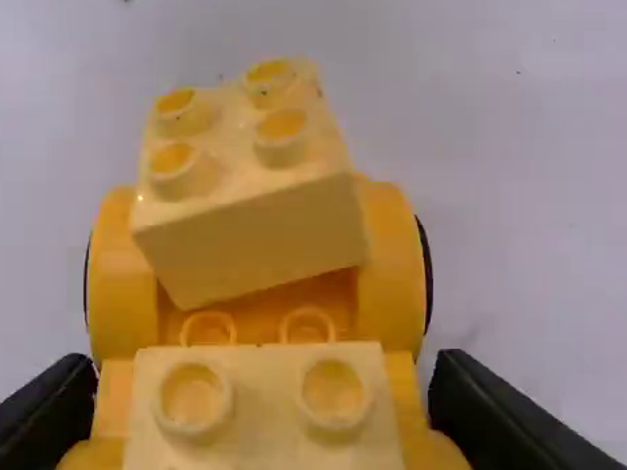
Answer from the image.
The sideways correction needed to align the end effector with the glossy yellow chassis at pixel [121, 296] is 0.02 m to the left.
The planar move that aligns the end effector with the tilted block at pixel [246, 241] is 0.00 m to the left and 0.03 m up.
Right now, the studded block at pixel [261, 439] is 0.03 m from the gripper tips.
